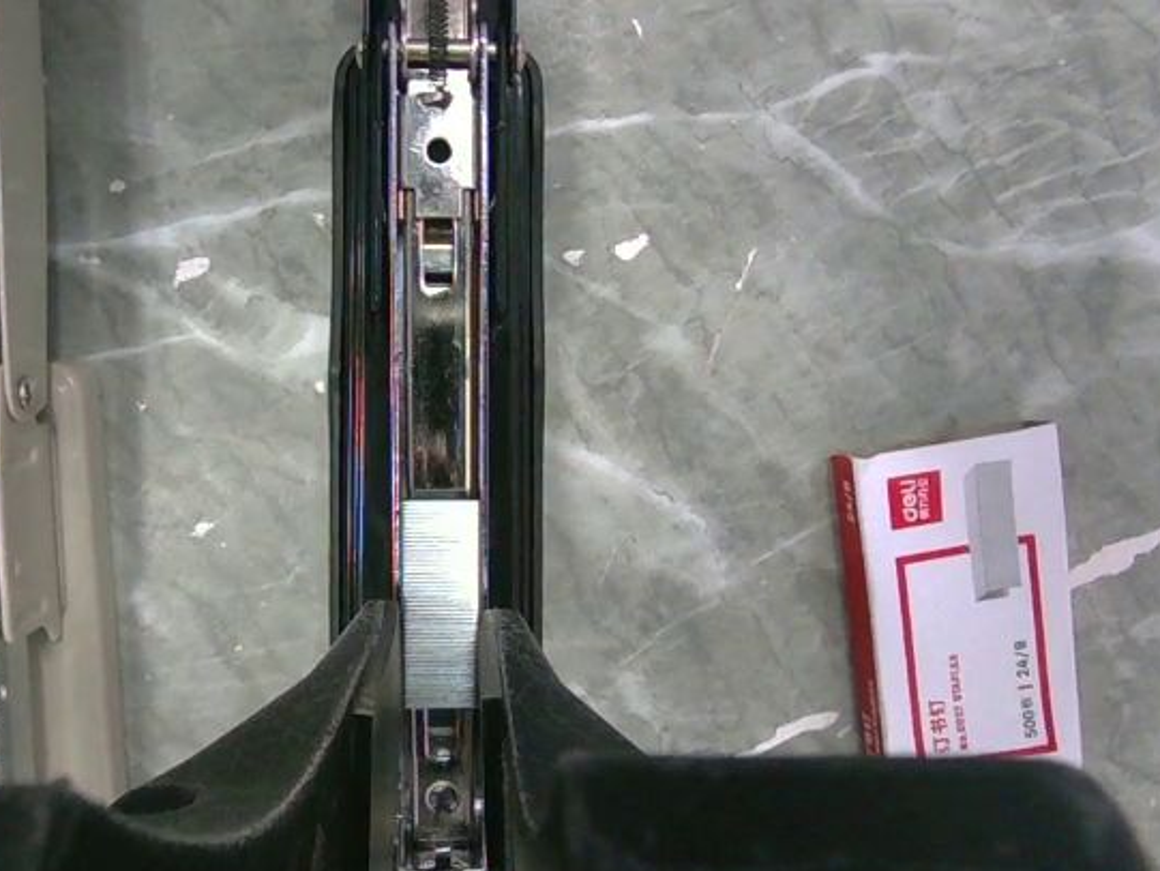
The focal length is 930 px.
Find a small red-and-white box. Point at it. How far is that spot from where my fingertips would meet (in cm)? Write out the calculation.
Where the fingertips would meet: pixel (448, 627), depth ≈ 14.9 cm
Small red-and-white box: pixel (950, 505), depth ≈ 17.1 cm
Ahead = object depth - fingertip depth = 17.1 - 14.9 = 2.2 cm
Right of the fingertips ≈ 9.2 cm
Down from the fingertips ≈ -2.0 cm
Straight-line distance = √(ahead² + right² + down²) = √(2.2² + 9.2² + (-2.0)²) = 9.7 cm
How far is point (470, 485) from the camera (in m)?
0.15
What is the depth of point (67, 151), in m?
0.17
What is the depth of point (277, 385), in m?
0.18
